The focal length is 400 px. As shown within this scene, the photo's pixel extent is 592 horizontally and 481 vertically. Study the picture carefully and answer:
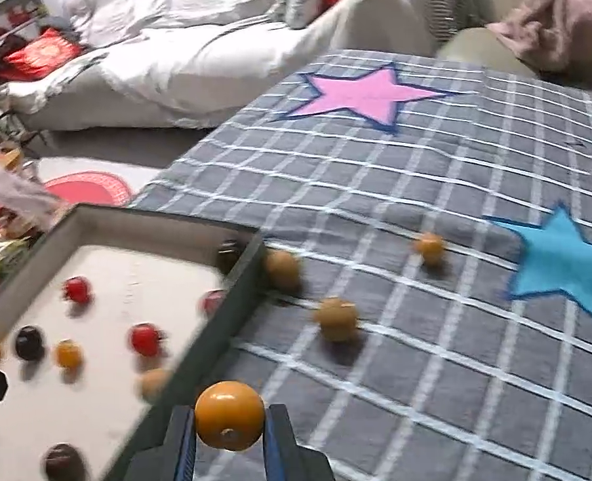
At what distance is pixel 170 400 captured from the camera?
0.198 m

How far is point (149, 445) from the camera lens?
18.3cm

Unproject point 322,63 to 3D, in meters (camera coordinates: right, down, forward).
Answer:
(0.051, -0.279, 0.595)

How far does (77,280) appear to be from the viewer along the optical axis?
0.927 feet

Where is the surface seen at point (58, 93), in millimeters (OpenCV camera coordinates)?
(-1198, -850, 1788)

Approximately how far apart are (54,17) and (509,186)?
3.124m

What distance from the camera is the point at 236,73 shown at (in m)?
1.174

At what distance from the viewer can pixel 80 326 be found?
27.1cm

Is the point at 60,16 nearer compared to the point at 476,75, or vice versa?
the point at 476,75

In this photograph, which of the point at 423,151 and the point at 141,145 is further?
the point at 141,145

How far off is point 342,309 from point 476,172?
0.208 meters

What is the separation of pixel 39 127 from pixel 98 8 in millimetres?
894

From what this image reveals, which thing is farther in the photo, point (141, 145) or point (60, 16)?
point (60, 16)

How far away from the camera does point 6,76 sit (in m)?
2.005

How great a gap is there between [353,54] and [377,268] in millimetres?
471

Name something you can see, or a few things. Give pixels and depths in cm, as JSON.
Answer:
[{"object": "grey checked star-patterned cloth", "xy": [467, 395], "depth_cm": 19.5}, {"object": "small round orange fruit", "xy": [229, 415], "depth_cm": 10.8}]

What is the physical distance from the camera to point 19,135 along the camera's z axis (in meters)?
2.212

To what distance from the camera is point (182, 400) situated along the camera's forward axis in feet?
0.683
